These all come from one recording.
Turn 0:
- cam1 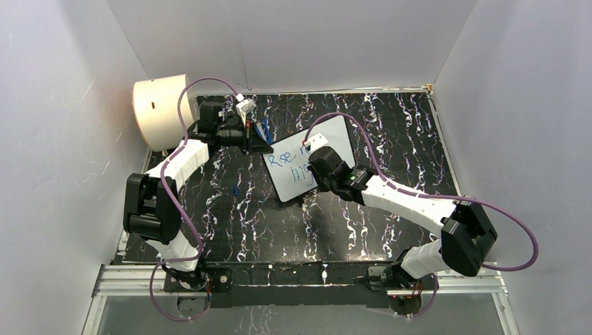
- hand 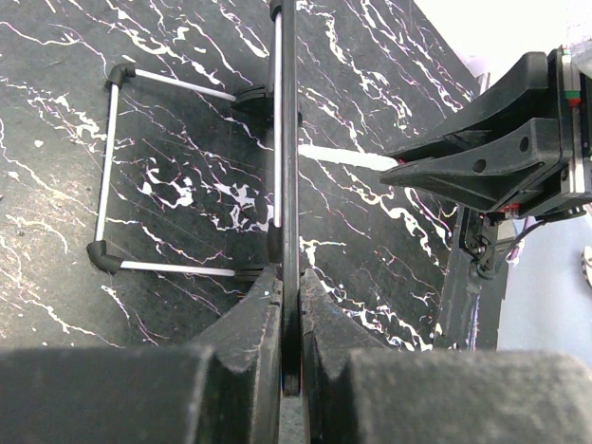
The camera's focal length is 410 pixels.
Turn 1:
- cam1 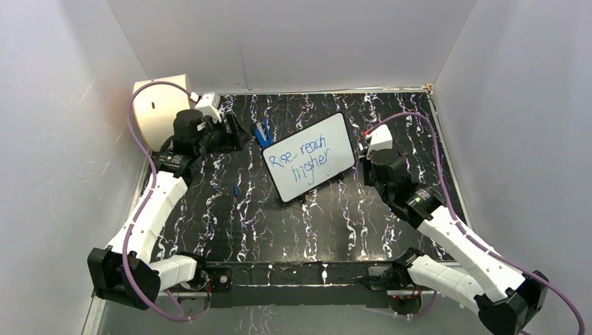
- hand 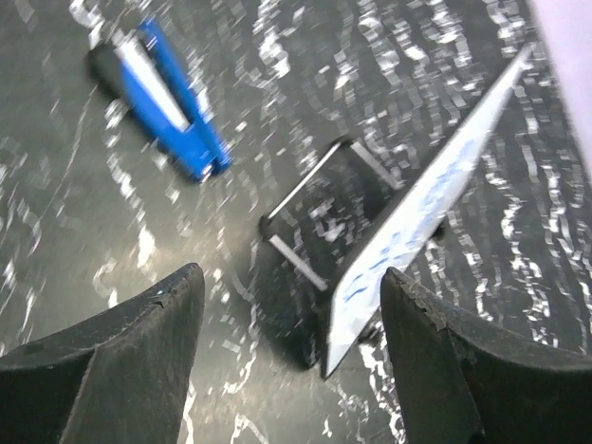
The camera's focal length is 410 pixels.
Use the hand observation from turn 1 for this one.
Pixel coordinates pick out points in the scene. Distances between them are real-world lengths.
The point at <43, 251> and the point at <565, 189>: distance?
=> 71.2cm
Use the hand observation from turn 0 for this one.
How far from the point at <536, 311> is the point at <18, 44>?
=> 71.0cm
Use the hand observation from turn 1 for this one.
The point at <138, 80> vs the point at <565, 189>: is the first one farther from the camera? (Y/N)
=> N
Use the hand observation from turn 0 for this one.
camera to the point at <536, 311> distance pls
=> 62.6cm
